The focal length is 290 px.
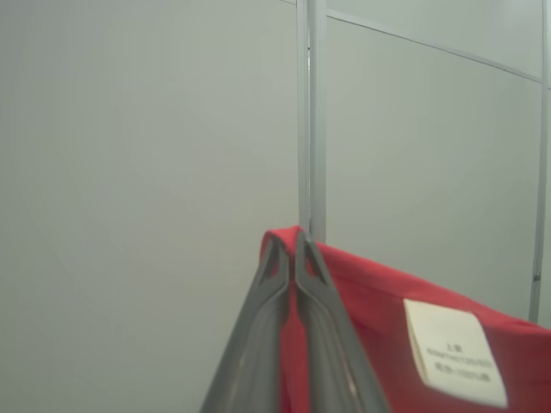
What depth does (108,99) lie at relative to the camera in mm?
519

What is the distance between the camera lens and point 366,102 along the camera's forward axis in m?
0.71

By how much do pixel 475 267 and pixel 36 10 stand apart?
1241 millimetres

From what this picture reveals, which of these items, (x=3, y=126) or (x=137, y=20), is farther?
(x=137, y=20)

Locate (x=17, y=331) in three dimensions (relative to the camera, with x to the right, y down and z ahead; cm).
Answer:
(-41.3, 20.0, 46.1)

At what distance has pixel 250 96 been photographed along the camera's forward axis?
2.038 ft

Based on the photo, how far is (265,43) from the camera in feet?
2.06

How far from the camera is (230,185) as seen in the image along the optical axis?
61.1 centimetres

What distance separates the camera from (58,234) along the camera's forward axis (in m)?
0.49

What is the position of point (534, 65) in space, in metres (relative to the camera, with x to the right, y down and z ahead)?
(0.915, -0.506, 0.940)

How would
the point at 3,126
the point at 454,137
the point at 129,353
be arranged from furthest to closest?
the point at 454,137
the point at 129,353
the point at 3,126

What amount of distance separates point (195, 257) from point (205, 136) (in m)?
0.24

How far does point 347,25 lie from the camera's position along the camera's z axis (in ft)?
2.22

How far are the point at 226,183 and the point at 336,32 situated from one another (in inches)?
17.01

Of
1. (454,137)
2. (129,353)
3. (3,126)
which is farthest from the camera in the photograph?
(454,137)

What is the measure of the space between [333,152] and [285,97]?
16.6 cm

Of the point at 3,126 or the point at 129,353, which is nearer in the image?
the point at 3,126

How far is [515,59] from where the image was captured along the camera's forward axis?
90.4 centimetres

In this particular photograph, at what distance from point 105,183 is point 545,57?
138.9cm

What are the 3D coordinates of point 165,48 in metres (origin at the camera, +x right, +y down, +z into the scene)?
(-0.203, -0.292, 0.553)

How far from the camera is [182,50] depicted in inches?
22.22

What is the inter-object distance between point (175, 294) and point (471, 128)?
94.7 cm

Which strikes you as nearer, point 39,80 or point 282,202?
point 39,80
